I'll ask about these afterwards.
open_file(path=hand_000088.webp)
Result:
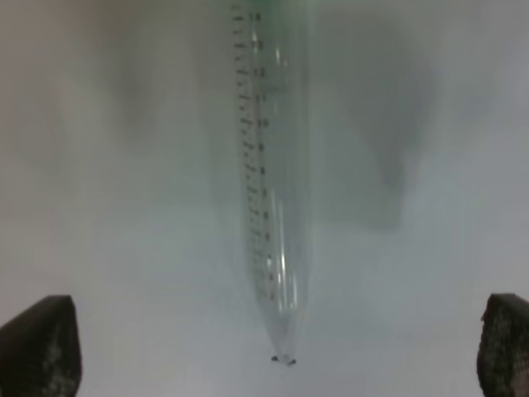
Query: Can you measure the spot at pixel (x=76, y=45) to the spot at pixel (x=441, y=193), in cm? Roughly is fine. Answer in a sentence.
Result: They're about 11 cm apart.
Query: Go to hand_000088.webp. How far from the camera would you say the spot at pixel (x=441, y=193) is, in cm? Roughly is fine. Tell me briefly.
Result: About 16 cm from the camera.
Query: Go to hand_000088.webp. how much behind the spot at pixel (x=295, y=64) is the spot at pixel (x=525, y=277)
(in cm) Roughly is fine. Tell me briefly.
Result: Roughly 2 cm farther from the camera.
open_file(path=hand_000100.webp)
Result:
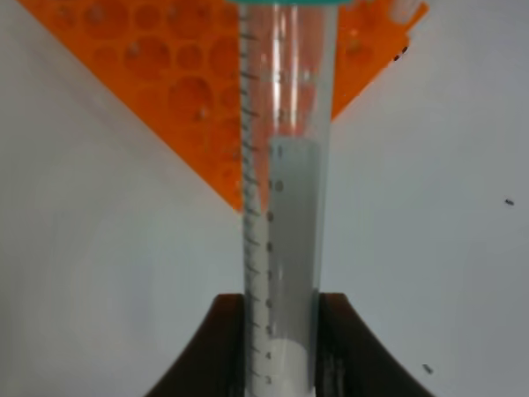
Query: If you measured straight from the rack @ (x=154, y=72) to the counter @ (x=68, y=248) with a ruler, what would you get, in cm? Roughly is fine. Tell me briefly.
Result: Close to 13 cm.
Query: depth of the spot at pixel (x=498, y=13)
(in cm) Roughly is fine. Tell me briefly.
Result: Approximately 36 cm.
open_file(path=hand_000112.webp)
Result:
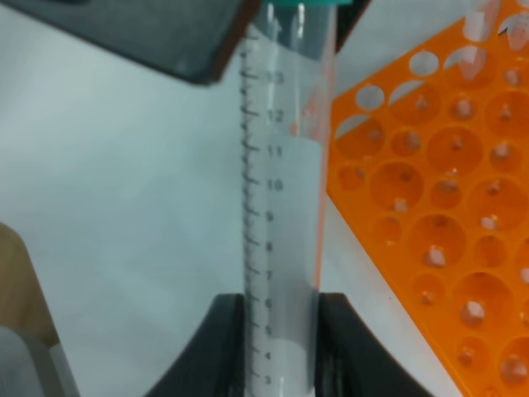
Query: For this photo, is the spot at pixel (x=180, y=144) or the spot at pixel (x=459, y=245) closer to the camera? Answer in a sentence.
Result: The closer one is the spot at pixel (x=459, y=245).
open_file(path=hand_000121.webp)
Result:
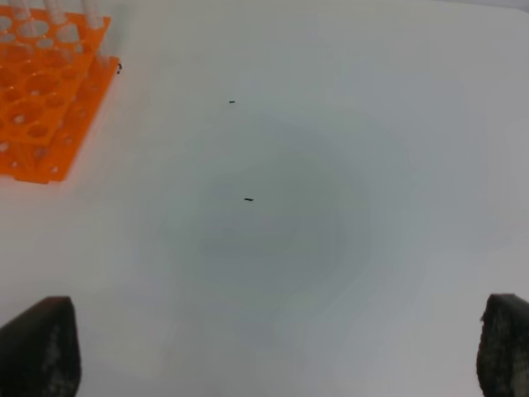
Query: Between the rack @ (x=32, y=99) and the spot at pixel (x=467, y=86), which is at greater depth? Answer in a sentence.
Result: It would be the spot at pixel (x=467, y=86).
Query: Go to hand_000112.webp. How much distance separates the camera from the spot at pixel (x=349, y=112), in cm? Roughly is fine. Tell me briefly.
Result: About 32 cm from the camera.
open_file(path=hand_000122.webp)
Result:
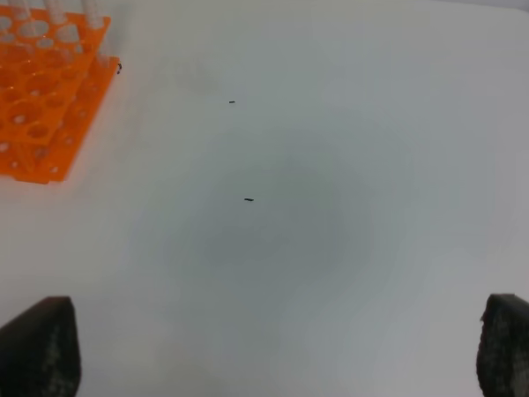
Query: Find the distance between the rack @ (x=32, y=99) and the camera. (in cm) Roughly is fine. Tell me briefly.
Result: Maybe 45 cm.
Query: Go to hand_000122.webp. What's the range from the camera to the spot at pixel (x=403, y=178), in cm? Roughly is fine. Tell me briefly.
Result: 48 cm from the camera.
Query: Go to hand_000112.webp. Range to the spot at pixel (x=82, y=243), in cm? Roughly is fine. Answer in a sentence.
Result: I'd estimate 38 cm.
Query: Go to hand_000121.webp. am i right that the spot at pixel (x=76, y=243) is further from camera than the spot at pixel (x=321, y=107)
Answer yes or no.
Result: No
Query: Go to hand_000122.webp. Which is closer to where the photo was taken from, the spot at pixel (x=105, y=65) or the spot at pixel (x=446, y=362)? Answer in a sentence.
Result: The spot at pixel (x=446, y=362) is closer.
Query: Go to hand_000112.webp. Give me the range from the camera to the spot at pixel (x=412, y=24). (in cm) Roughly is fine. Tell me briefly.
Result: Around 35 cm.
